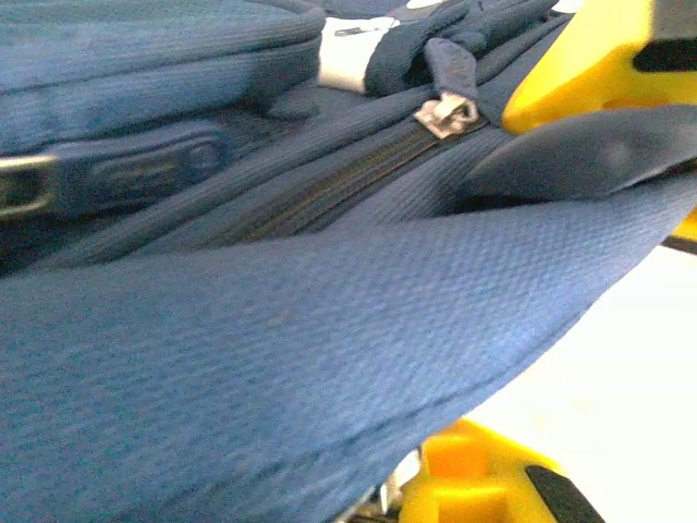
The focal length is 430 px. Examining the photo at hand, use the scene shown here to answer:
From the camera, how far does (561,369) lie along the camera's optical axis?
0.23 metres

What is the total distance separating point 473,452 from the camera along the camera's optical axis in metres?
0.07

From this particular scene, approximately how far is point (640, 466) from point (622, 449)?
0.01m

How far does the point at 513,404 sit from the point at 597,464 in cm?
4.6

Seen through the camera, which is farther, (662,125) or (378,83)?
(378,83)

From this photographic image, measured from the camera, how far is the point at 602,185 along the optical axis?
0.07 metres

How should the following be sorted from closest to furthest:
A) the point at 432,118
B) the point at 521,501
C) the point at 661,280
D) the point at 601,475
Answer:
the point at 521,501 → the point at 432,118 → the point at 601,475 → the point at 661,280

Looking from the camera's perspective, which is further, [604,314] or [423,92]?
[604,314]

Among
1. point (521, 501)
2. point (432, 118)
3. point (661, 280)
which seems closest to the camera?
point (521, 501)

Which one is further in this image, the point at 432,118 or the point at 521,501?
the point at 432,118

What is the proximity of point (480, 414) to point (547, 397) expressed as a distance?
4.0 cm

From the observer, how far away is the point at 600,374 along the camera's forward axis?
0.758ft

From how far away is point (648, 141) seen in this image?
2.41 inches

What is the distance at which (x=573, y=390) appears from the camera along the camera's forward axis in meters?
0.22

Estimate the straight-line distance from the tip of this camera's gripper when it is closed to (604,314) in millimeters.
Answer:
226

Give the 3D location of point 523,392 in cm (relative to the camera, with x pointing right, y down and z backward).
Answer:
(9.0, 6.7, -21.6)

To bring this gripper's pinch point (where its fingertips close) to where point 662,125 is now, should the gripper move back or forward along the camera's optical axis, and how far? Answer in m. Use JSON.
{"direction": "back", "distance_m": 0.032}

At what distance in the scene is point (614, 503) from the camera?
19.2 centimetres

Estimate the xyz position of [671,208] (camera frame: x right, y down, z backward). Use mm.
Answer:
(51, -8, -67)

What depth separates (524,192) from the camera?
0.242ft

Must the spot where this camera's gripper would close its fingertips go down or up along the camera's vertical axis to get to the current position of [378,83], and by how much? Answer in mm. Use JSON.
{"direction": "up", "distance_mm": 80}

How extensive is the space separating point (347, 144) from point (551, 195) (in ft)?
0.14

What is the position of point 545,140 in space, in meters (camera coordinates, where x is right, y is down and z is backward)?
(0.033, -0.020, -0.070)

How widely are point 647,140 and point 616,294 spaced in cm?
24.6

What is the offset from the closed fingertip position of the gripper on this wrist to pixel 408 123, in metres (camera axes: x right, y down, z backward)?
(0.012, -0.065, -0.001)

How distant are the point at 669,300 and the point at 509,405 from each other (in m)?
0.15

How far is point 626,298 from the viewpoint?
26.9 centimetres
